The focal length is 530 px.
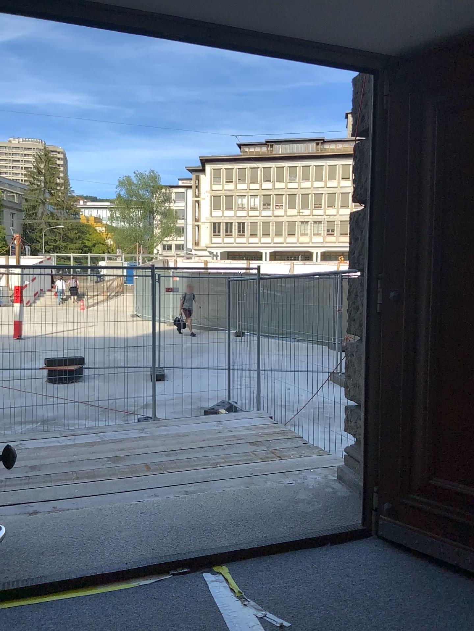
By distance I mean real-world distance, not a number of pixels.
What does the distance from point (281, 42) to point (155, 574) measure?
2997 mm

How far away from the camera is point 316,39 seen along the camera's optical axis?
2.91m

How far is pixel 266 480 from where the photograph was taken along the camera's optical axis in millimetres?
4082

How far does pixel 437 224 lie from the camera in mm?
2891

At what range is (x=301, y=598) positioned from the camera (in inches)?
104

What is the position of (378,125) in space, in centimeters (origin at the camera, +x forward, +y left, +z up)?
(315, -85, 110)

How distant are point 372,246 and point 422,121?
767mm

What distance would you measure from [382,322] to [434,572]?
1402 mm

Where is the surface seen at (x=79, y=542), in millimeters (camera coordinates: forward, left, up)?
(3068, 915, -1364)

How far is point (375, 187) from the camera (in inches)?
126

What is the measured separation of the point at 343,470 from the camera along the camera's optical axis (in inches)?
163

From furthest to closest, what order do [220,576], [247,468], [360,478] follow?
[247,468], [360,478], [220,576]

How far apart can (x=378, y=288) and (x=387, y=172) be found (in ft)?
2.27

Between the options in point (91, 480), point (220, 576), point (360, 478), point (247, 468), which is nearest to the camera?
point (220, 576)

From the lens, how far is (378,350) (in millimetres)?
3254

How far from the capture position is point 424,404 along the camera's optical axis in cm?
297

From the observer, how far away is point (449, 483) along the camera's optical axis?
2887 mm

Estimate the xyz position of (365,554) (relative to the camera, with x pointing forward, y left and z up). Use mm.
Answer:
(3045, -748, -1425)

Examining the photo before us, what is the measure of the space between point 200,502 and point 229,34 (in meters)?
2.95

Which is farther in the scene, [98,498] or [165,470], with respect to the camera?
[165,470]

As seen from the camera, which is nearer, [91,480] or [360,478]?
[360,478]

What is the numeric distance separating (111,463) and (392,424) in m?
2.43
